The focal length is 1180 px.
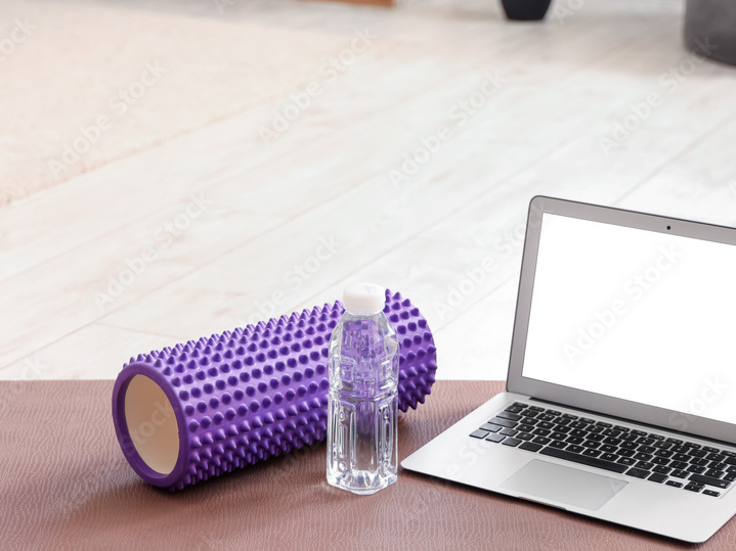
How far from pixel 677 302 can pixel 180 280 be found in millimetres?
1175

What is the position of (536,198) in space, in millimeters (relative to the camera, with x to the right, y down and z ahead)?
(152, -69, 1065)

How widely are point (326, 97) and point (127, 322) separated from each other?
1428 millimetres

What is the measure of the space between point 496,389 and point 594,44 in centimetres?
281

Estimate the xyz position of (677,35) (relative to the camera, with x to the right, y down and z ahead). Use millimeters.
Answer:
(1026, -798, 3926)

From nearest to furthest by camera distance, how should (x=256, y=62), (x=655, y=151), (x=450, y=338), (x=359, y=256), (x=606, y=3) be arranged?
(x=450, y=338), (x=359, y=256), (x=655, y=151), (x=256, y=62), (x=606, y=3)

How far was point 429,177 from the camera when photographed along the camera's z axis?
2.60 metres

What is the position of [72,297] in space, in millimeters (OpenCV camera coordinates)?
(-495, 38, 1980)

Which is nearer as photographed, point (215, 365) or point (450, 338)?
point (215, 365)

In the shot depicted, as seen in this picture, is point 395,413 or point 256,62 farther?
point 256,62

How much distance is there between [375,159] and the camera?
8.86 feet

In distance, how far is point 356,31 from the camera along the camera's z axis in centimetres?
392

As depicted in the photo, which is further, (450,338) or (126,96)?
(126,96)

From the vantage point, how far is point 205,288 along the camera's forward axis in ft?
6.62

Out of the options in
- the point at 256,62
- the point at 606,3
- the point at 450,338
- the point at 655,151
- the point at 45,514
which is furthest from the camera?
the point at 606,3

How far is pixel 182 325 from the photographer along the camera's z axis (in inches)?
73.8

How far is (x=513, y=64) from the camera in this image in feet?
11.6

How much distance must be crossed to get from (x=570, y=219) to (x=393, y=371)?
218 millimetres

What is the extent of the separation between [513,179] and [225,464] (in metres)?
1.72

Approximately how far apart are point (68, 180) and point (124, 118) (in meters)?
0.45

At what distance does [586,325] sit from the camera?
108cm

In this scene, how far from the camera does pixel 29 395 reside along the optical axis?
119 centimetres

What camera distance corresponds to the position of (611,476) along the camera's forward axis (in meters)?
0.97
